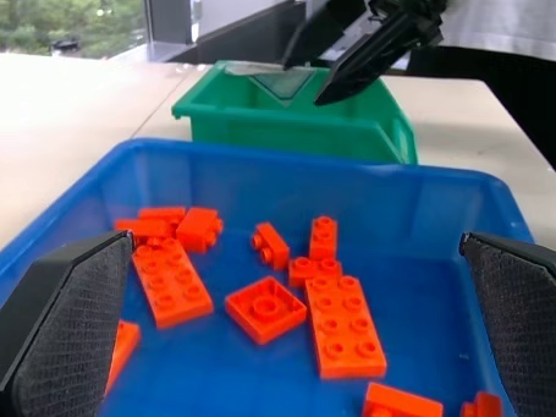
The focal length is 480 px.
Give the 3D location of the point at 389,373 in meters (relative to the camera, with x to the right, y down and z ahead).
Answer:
(0.052, 0.078, 0.230)

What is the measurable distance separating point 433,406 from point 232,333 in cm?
9.9

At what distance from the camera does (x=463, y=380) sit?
226mm

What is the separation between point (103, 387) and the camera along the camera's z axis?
0.266 ft

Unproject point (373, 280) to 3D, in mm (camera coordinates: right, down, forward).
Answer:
(56, 43, 289)

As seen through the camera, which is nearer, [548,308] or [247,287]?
[548,308]

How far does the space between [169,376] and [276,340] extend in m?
0.055

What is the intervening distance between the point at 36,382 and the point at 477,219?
0.881ft

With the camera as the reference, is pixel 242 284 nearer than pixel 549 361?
No

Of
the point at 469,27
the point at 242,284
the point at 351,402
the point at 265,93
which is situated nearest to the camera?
the point at 351,402

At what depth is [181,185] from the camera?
31.6 cm

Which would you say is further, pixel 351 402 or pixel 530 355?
pixel 351 402

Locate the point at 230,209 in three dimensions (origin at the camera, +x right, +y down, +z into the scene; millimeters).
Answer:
(-31, 1, 317)

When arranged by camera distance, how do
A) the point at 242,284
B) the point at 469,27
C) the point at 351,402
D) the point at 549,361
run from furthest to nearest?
1. the point at 469,27
2. the point at 242,284
3. the point at 351,402
4. the point at 549,361

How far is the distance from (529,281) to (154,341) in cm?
19.3

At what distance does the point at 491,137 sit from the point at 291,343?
0.391 meters

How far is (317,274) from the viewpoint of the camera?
273mm

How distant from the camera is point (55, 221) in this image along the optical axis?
0.230m

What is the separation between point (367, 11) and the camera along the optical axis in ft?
1.049

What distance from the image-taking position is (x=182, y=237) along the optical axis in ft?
0.968

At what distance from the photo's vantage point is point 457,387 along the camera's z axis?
0.224 metres

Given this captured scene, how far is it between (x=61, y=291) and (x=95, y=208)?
0.209 metres

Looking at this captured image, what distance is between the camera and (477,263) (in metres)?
0.099
